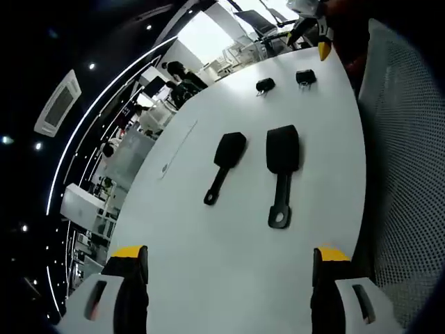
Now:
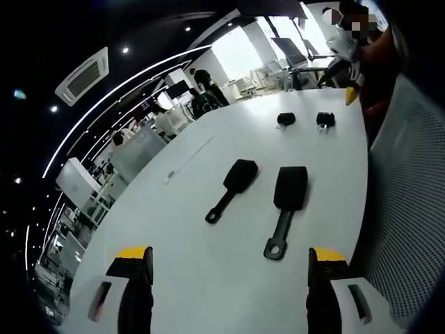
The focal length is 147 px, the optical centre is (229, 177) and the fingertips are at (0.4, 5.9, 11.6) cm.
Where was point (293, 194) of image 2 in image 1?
[286, 155]
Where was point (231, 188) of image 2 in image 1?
[223, 164]
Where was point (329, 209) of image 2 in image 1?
[327, 164]
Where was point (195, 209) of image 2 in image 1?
[192, 194]
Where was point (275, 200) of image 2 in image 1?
[269, 165]
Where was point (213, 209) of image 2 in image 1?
[210, 190]
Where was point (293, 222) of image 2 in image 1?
[293, 184]
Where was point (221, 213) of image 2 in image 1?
[218, 192]
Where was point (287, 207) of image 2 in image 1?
[283, 170]
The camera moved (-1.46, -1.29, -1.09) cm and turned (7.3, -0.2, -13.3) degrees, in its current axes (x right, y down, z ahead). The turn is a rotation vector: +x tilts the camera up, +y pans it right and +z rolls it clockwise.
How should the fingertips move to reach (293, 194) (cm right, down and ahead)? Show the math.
Same point in image 1: (286, 155)
Lens distortion: small
Corrected for the turn = (286, 155) rotated by (-7.3, 0.2, 13.3) degrees = (288, 187)
Shift in y = 187 - 194 = -7 px, too small to triangulate
Depth by eye ≈ 20.9 cm
Right of the camera ≈ 9.8 cm
Down from the camera ≈ 2.5 cm
From the fingertips = (right, down, depth) - fingertips = (9.8, 2.5, 20.9) - (0.4, 5.9, 11.6) = (9.4, -3.4, 9.3) cm
Between the fingers? no
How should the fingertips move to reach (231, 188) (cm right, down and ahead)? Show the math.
Same point in image 1: (223, 164)
Lens distortion: small
Corrected for the turn = (223, 164) rotated by (-7.3, 0.2, 13.3) degrees = (225, 182)
Shift in x = 225 - 231 = -6 px, too small to triangulate
Depth by eye ≈ 29.9 cm
Right of the camera ≈ 0.6 cm
Down from the camera ≈ 2.2 cm
From the fingertips = (right, down, depth) - fingertips = (0.6, 2.2, 29.9) - (0.4, 5.9, 11.6) = (0.2, -3.7, 18.3) cm
Between the fingers? no
